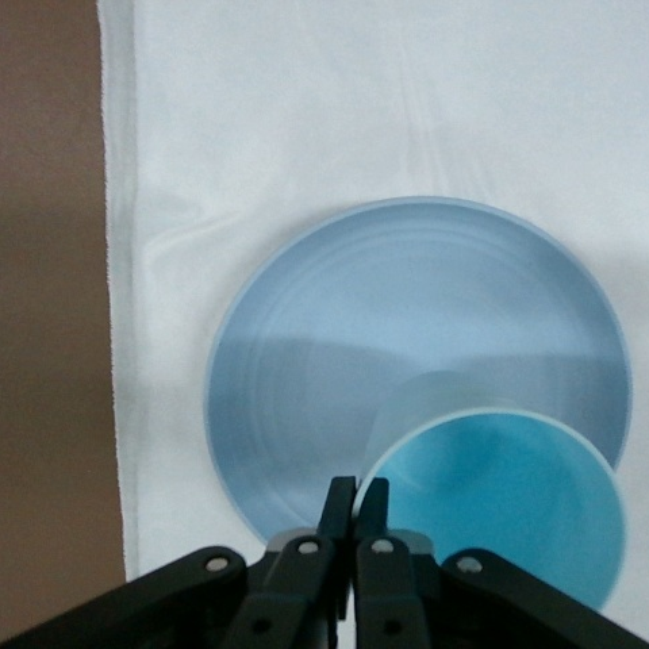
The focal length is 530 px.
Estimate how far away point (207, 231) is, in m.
0.240
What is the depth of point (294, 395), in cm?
25.4
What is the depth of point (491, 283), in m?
0.249
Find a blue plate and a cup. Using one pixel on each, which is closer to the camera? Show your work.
Blue plate: pixel (400, 290), depth ≈ 24.7 cm
Cup: pixel (490, 473), depth ≈ 22.3 cm
Comparison: 22.3 < 24.7
Closer to the camera: cup
